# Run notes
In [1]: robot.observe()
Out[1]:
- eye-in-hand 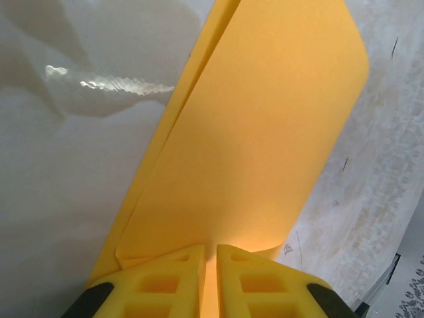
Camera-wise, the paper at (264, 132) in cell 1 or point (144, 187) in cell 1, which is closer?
point (144, 187) in cell 1
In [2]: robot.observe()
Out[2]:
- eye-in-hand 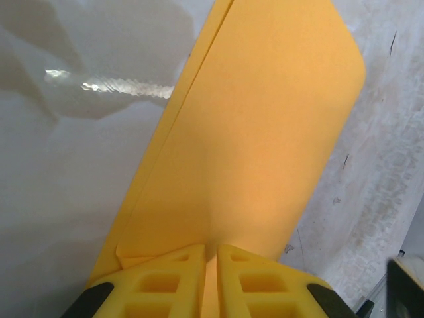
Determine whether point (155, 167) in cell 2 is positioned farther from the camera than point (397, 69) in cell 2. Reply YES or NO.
NO
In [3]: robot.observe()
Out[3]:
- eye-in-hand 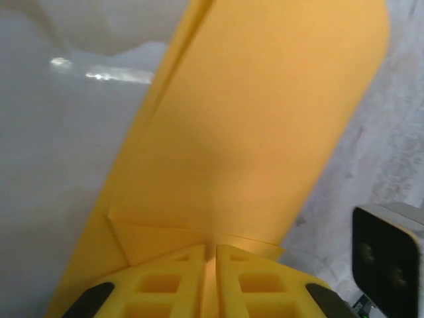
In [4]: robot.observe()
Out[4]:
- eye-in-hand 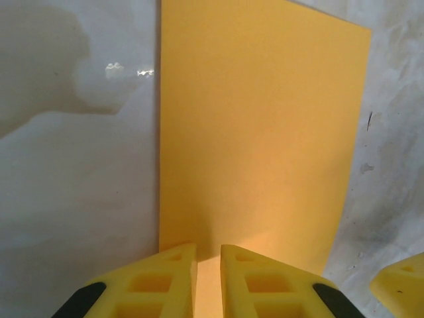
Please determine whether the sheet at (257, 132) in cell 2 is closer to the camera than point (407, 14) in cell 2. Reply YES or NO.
YES
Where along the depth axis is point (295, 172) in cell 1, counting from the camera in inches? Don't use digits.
five inches
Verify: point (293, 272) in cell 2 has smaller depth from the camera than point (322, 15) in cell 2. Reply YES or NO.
YES
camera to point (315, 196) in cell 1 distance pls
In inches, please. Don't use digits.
six inches
